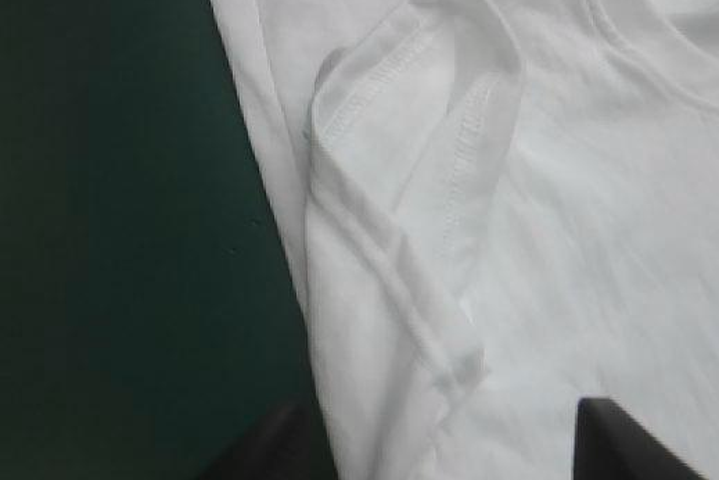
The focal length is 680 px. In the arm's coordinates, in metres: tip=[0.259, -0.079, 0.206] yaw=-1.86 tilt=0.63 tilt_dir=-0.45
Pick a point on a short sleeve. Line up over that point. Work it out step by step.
Short sleeve: pixel (402, 181)
Going straight down, the gripper lands at: (411, 450)
Error right in the image ≈ 0.001 m
Error up in the image ≈ 0.106 m
Image right, in the arm's axes = (cos(yaw), sin(yaw)) = (cos(-1.86), sin(-1.86)) = (-0.285, -0.958)
Image up, in the arm's axes = (-sin(yaw), cos(yaw)) = (0.958, -0.285)
Move = error right × image right + error up × image up = 0.001 × (-0.285, -0.958) + 0.106 × (0.958, -0.285) = (0.101, -0.031) m
Target = tip + move = (0.259, -0.079) + (0.101, -0.031) = (0.360, -0.110) m
Length of the move = √(0.101² + (-0.031)²) = 0.106 m
Lined up before the move (within 0.02 m)? 0.106 ≥ 0.02, so no
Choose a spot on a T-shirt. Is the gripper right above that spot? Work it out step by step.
T-shirt: pixel (624, 318)
Going straight down, the gripper lands at: (411, 450)
Error right in the image ≈ 0.089 m
Error up in the image ≈ 0.048 m
Image right, in the arm's axes = (cos(yaw), sin(yaw)) = (cos(-1.86), sin(-1.86)) = (-0.285, -0.958)
Image up, in the arm's axes = (-sin(yaw), cos(yaw)) = (0.958, -0.285)
Move = error right × image right + error up × image up = 0.089 × (-0.285, -0.958) + 0.048 × (0.958, -0.285) = (0.021, -0.099) m
Target = tip + move = (0.259, -0.079) + (0.021, -0.099) = (0.280, -0.178) m
Length of the move = √(0.021² + (-0.099)²) = 0.101 m
Lined up (within 0.02 m)? 0.101 ≥ 0.02, so no
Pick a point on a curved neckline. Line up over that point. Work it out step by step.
Curved neckline: pixel (693, 82)
Going straight down, the gripper lands at: (411, 450)
Error right in the image ≈ 0.131 m
Error up in the image ≈ 0.155 m
Image right, in the arm's axes = (cos(yaw), sin(yaw)) = (cos(-1.86), sin(-1.86)) = (-0.285, -0.958)
Image up, in the arm's axes = (-sin(yaw), cos(yaw)) = (0.958, -0.285)
Move = error right × image right + error up × image up = 0.131 × (-0.285, -0.958) + 0.155 × (0.958, -0.285) = (0.111, -0.170) m
Target = tip + move = (0.259, -0.079) + (0.111, -0.170) = (0.370, -0.249) m
Length of the move = √(0.111² + (-0.170)²) = 0.203 m
Lined up before the move (within 0.02 m)? 0.203 ≥ 0.02, so no
